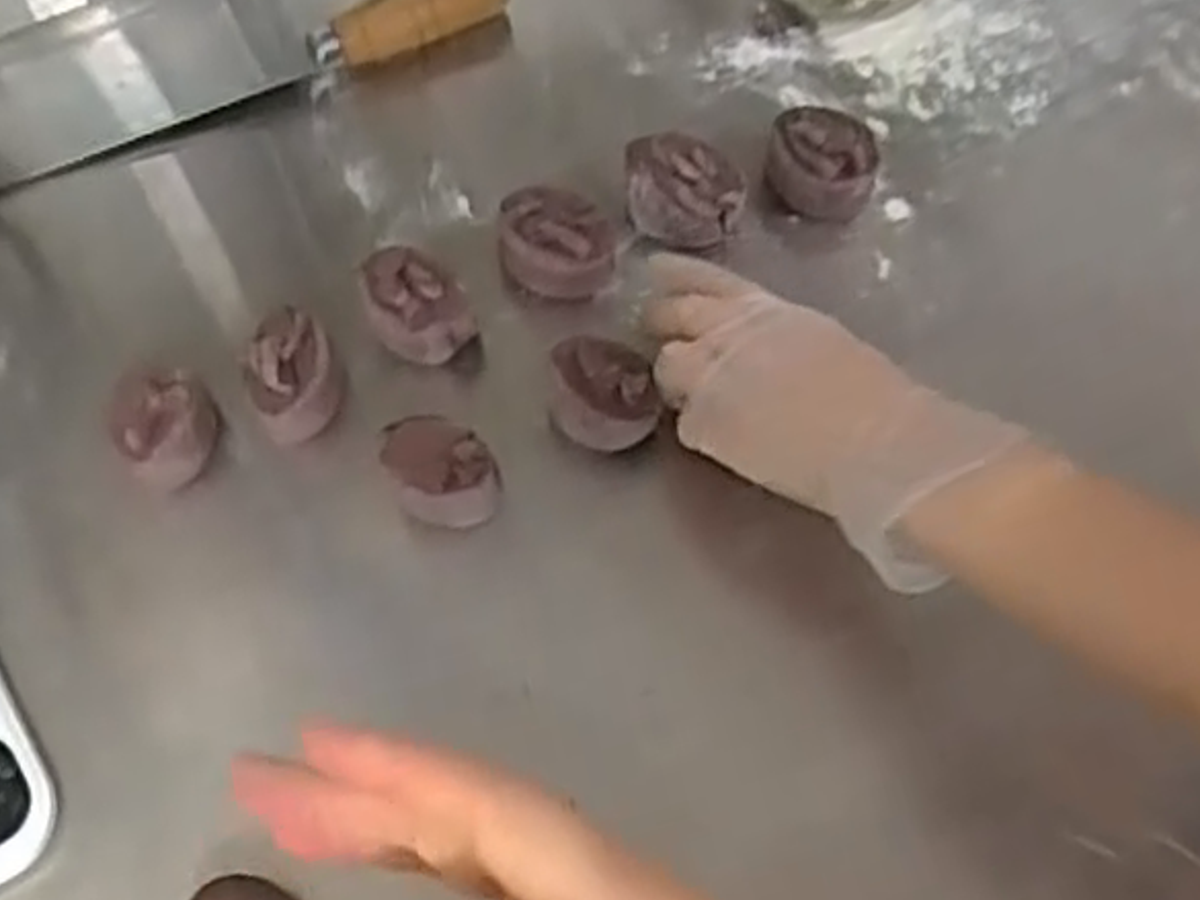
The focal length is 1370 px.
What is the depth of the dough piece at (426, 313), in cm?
64.6
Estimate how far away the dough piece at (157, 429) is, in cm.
63.0
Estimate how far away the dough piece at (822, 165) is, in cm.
66.5
